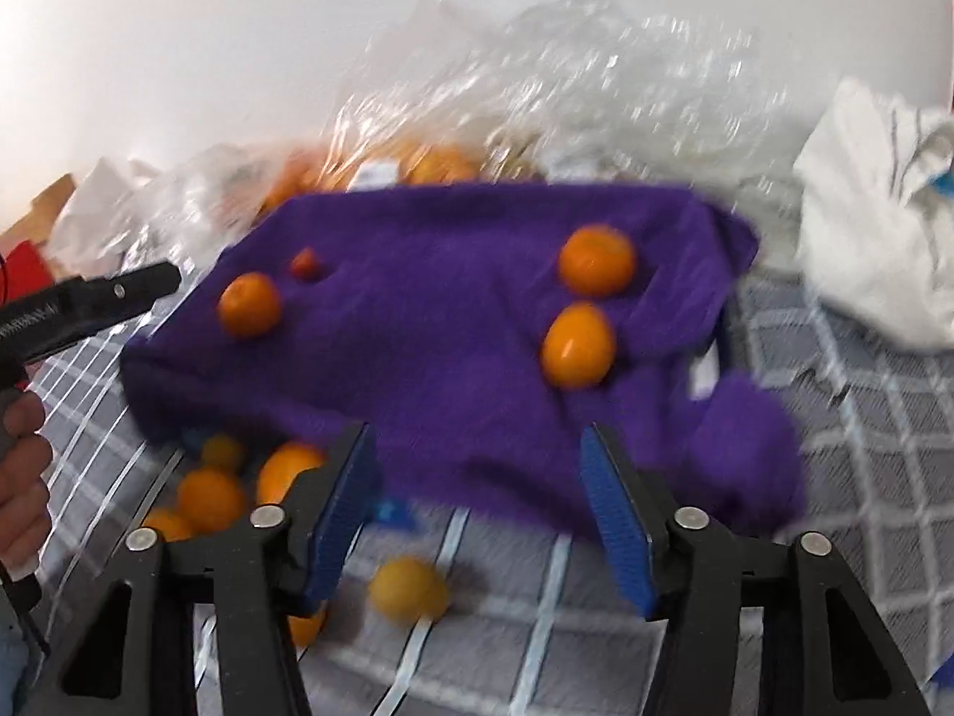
(1) Ignore everything else; how wide is the smooth egg-shaped orange fruit located at (579, 348)?
Solution: I'd put it at 1.3 inches.
(2) Estimate the distance between the camera and the smooth egg-shaped orange fruit located at (579, 348).
Solution: It's roughly 7.4 inches from the lens.
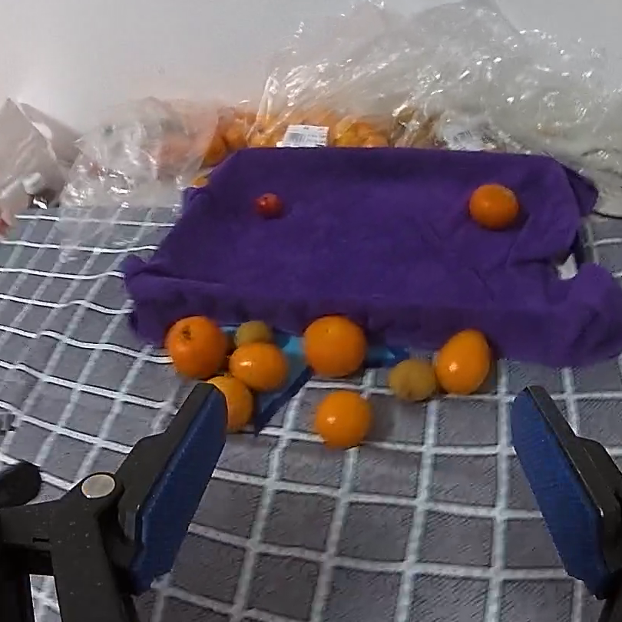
(3) Ignore everything else; how wide is the oval orange fruit located at (464, 361)?
Solution: I'd put it at 1.4 inches.
(4) Estimate the distance between the camera and the oval orange fruit located at (464, 361).
Solution: It's roughly 10.7 inches from the lens.
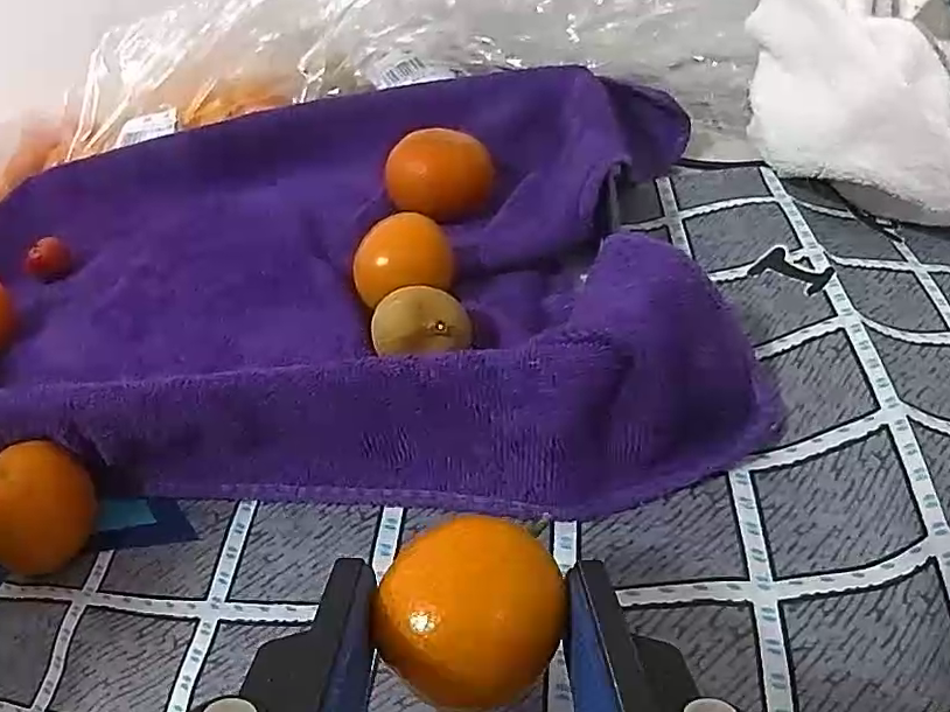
(5) Ignore everything else; how wide is the round orange located at (470, 601)?
Solution: I'd put it at 1.2 inches.
(6) Estimate the distance between the camera and the round orange located at (470, 601).
Solution: It's roughly 4.0 inches from the lens.
